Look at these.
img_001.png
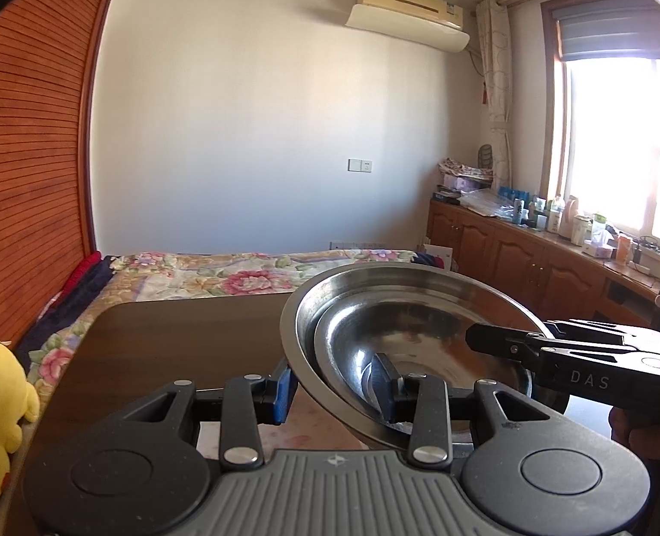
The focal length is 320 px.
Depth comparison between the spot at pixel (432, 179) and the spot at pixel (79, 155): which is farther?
The spot at pixel (432, 179).

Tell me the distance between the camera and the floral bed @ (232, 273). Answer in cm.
~123.6 centimeters.

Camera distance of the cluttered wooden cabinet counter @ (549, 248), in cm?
~124.3 centimeters.

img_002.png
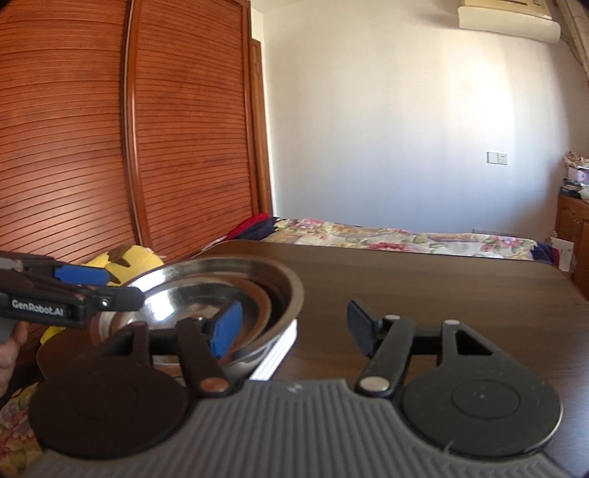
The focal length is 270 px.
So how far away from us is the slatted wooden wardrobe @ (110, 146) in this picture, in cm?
~70.8 centimeters.

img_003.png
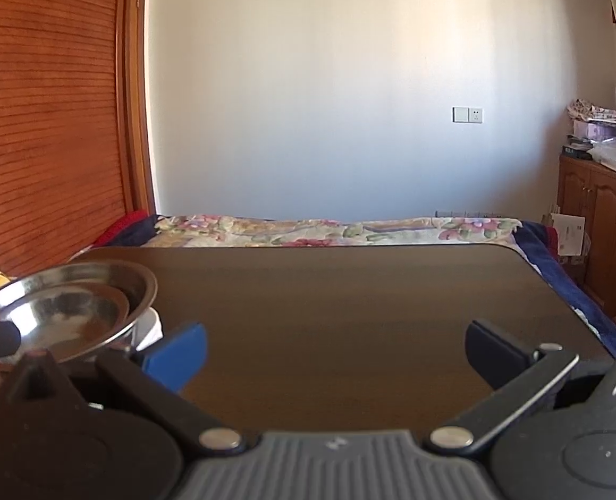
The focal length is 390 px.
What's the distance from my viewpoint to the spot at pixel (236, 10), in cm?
~193.0 centimeters.

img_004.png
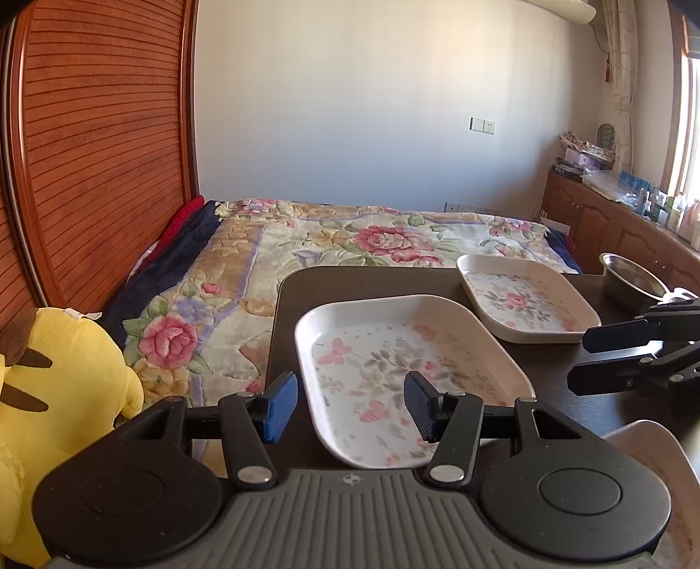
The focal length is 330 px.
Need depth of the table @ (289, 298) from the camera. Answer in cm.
~30.1 centimeters.

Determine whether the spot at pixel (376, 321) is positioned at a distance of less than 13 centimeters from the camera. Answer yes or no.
No.

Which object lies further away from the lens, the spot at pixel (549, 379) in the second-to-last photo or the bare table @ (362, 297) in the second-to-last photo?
The bare table @ (362, 297) in the second-to-last photo.

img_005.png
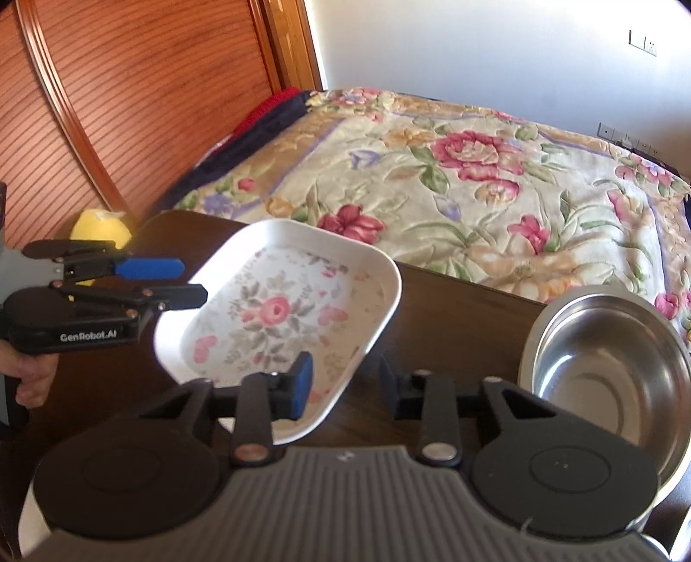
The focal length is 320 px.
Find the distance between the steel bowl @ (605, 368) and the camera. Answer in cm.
~15.2 centimeters.

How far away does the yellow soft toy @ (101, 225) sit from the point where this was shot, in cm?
~49.0 centimeters.

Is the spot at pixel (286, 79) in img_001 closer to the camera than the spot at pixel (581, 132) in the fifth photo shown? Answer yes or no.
No.

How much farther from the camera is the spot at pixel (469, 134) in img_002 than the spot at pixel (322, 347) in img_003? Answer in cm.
123.1 centimeters.

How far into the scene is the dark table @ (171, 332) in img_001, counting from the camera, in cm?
~36.6 centimeters.

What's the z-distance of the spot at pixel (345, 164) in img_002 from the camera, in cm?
~207.0 centimeters.

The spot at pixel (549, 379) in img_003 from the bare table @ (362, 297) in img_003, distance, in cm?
~32.9 centimeters.

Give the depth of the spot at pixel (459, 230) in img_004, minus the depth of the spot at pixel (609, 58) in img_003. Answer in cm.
-36.9 centimeters.

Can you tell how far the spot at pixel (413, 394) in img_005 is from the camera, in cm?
~8.9 centimeters.

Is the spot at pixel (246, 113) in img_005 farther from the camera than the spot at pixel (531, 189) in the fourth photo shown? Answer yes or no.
No.

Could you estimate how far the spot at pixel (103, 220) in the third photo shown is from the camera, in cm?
~123.8 centimeters.

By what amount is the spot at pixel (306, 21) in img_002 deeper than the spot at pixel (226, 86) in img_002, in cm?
~68.2 centimeters.

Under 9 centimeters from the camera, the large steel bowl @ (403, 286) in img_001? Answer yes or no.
No.

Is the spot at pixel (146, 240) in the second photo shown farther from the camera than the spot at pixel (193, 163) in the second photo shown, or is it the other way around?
The spot at pixel (193, 163) in the second photo shown.

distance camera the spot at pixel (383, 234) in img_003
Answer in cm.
~139.0 centimeters.

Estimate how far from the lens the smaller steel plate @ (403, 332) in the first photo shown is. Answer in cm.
~21.0 centimeters.

